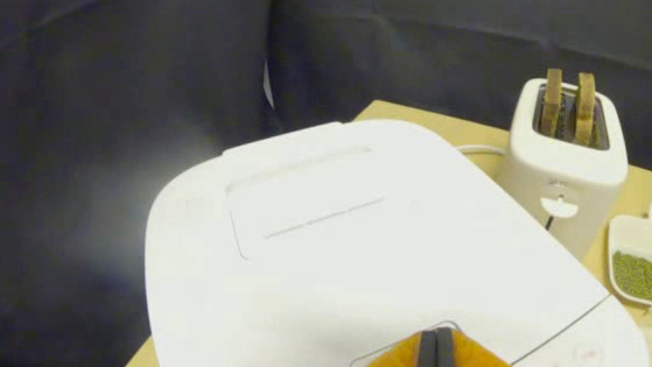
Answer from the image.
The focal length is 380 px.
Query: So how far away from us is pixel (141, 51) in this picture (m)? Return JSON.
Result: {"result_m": 0.664}
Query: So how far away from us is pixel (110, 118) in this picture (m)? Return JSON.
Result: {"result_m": 0.682}
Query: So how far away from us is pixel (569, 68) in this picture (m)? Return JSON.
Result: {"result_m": 0.614}
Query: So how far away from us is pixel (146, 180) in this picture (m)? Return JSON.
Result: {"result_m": 0.808}
